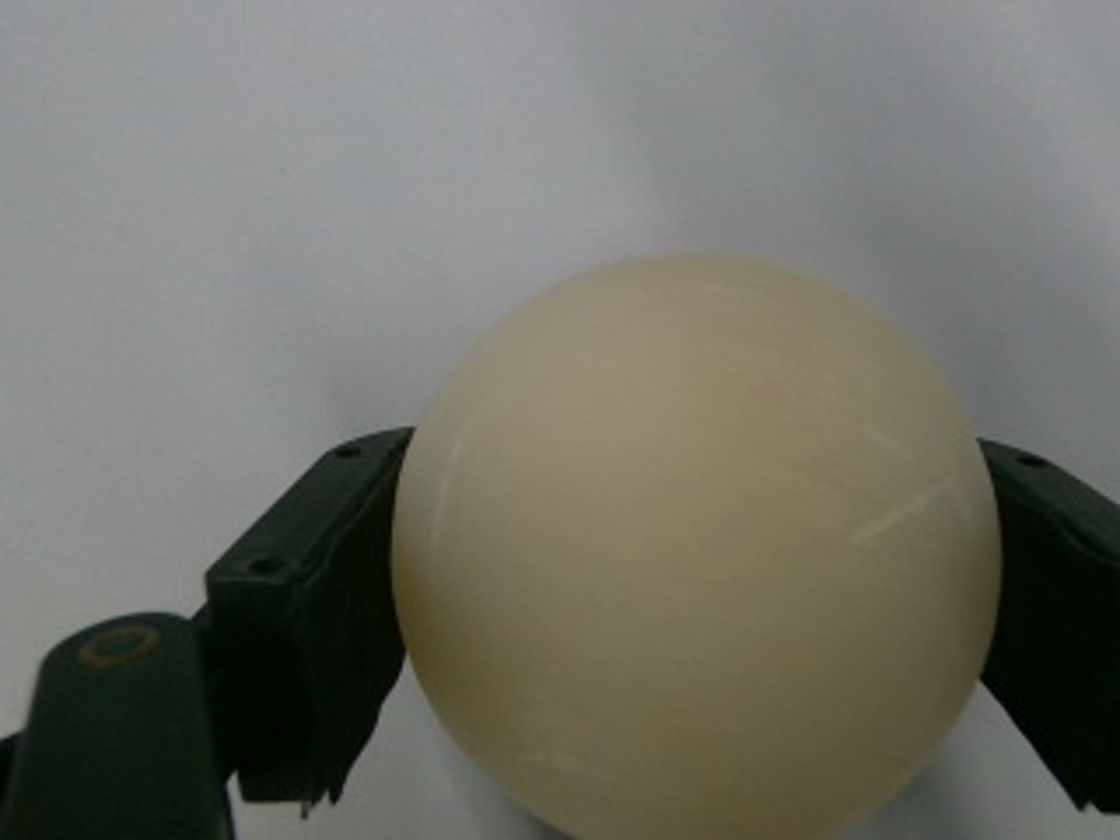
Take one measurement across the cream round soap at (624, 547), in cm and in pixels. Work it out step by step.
Actual span ≈ 6.1 cm
Opposite edges: (397, 547), (999, 547)
Span in the image = 999 - 397 = 602 px
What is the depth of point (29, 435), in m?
0.109
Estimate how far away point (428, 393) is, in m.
0.110
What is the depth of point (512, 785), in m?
0.075
